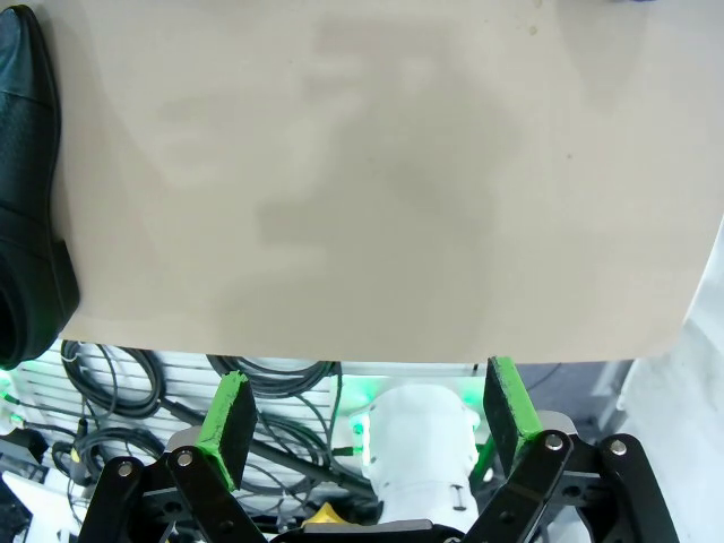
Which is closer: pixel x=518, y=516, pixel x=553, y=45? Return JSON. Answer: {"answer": "pixel x=518, y=516"}
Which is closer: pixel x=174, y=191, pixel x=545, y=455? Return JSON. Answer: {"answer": "pixel x=545, y=455"}
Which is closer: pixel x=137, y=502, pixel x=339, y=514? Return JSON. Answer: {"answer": "pixel x=137, y=502"}
